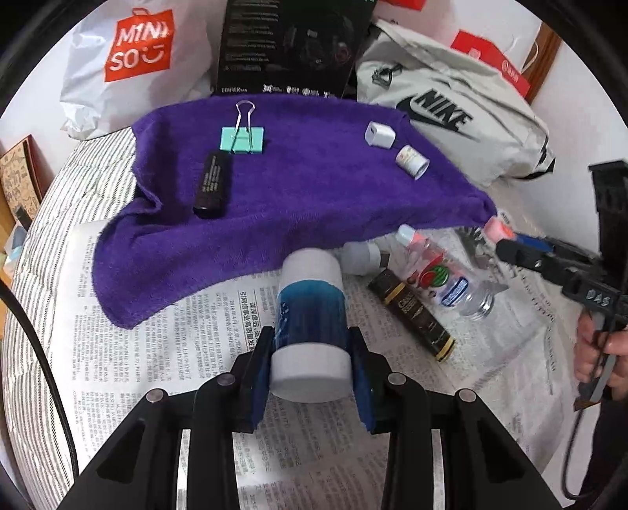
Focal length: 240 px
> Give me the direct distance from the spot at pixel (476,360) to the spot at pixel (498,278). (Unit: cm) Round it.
Looks like 12 cm.
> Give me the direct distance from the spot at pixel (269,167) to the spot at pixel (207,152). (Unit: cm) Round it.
Looks like 7 cm.
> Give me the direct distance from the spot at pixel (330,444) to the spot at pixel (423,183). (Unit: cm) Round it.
Looks like 27 cm.
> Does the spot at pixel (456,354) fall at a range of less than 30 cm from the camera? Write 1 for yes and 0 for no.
1
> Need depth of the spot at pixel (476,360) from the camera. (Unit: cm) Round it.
15 cm, roughly.
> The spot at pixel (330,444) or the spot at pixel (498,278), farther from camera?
The spot at pixel (498,278) is deeper.
